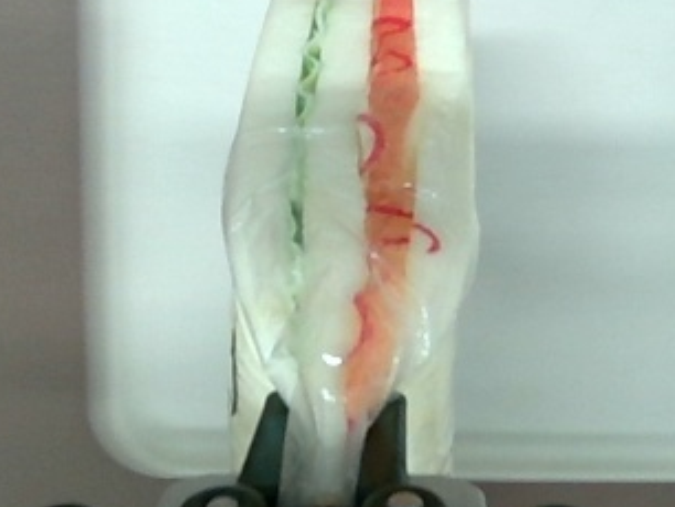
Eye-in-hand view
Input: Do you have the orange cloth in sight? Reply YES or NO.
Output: NO
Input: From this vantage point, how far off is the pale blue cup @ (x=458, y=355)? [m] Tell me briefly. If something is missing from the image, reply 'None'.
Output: None
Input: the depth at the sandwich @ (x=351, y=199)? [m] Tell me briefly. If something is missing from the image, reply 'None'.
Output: Roughly 0.156 m.
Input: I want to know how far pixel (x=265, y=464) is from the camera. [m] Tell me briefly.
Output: The camera is 0.136 m from pixel (x=265, y=464).
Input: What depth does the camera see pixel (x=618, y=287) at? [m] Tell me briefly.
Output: Looks like 0.385 m.
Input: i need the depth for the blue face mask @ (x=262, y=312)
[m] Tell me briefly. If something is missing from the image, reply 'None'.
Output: None
